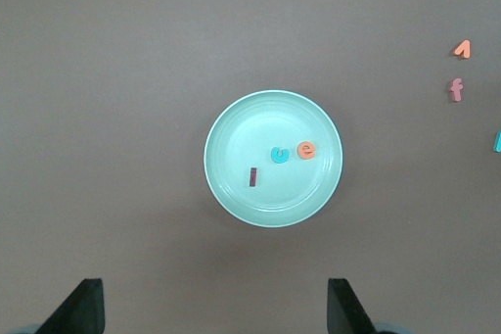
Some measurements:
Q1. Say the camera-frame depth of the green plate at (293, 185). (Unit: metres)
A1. 0.562 m

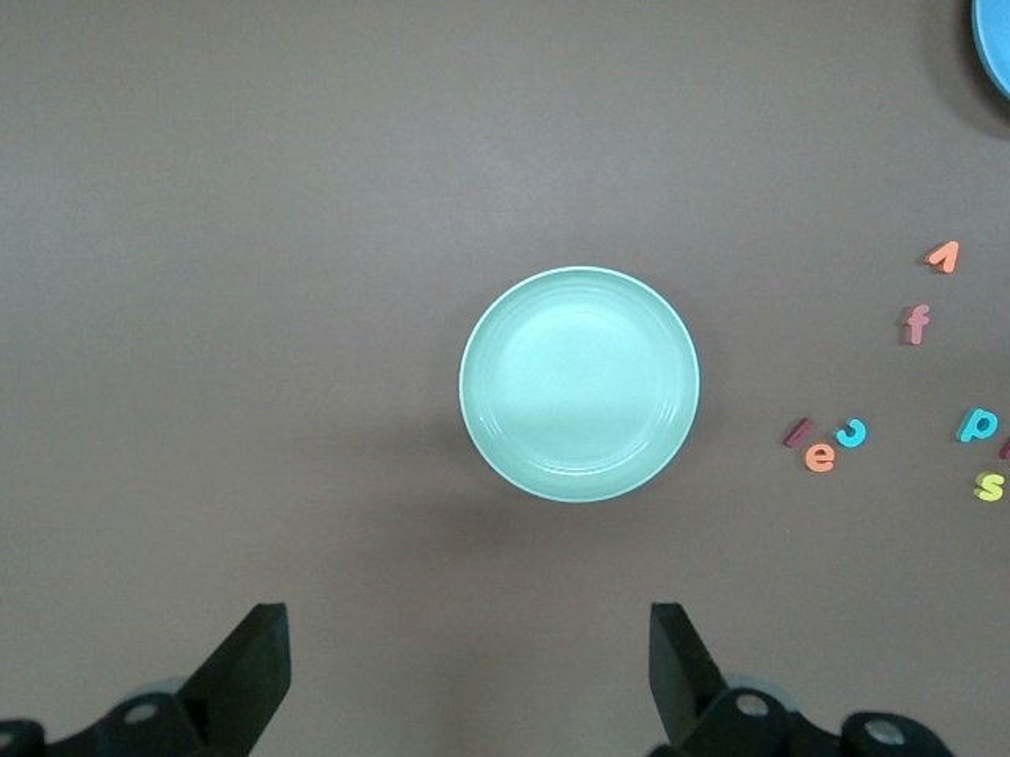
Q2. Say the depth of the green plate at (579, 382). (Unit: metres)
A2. 0.521 m

